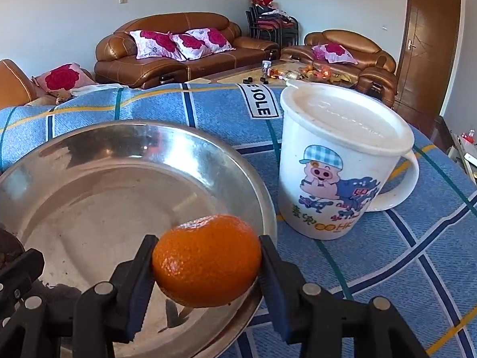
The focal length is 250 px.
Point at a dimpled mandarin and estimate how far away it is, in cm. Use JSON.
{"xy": [206, 260], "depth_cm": 8.8}
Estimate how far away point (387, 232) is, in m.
0.161
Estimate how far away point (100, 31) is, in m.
2.095
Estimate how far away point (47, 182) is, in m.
0.203
